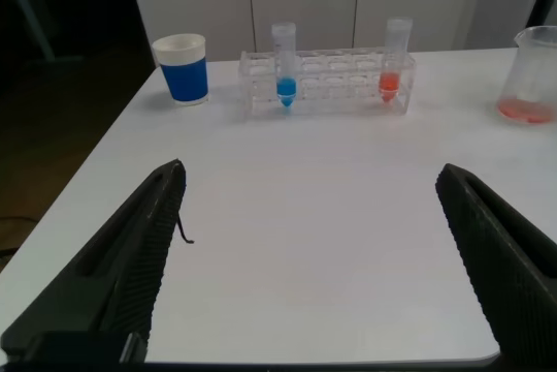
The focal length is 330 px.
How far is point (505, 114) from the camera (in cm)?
46.3
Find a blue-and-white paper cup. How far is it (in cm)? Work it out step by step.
Location: (178, 50)
Edge pixels: (177, 34), (182, 104)
Apparent size = sqrt((182 - 177)^2 + (104 - 34)^2) = 70 px
Actual size ≈ 10.7 cm
Distance from the camera = focal length * actual size / apparent size = 330 * 10.7 / 70 = 50.4 cm
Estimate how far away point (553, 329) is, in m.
0.067
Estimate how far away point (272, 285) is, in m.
0.282
